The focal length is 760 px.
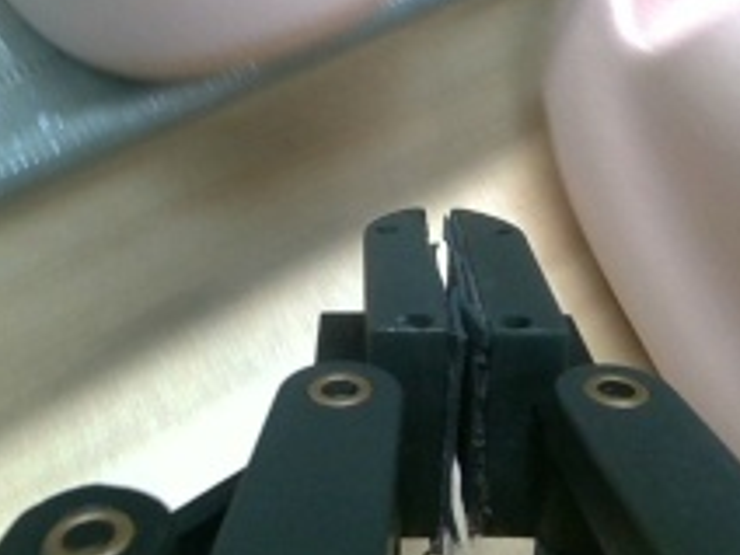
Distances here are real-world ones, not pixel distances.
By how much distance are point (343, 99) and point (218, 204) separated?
3.8cm

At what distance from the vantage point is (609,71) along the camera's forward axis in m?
0.13

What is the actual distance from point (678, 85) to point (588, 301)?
4.5 cm

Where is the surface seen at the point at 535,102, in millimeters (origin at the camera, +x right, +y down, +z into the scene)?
(38, -39, 170)

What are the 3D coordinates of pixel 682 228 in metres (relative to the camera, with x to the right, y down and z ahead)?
(0.051, -0.008, 0.121)

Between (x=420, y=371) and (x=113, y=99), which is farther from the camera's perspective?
(x=113, y=99)

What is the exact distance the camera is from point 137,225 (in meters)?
0.15

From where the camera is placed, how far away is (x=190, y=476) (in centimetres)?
12.7

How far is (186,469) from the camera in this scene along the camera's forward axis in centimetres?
12.7

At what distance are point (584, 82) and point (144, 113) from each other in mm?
87

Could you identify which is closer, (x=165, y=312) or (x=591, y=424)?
(x=591, y=424)

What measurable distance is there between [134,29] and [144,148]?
29 millimetres

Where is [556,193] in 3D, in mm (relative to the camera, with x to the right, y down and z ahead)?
(39, -18, 159)

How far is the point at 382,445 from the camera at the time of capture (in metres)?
0.07

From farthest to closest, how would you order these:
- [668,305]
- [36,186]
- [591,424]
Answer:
[36,186] > [668,305] > [591,424]

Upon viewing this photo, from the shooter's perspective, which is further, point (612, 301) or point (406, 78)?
point (406, 78)

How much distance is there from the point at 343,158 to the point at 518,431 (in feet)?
0.30

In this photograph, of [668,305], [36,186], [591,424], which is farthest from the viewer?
[36,186]

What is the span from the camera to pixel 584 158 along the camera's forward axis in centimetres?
14.1

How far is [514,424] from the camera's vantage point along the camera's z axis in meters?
0.08

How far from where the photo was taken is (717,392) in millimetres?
121

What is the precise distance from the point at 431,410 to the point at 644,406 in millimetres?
22

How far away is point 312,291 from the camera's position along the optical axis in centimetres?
14.4
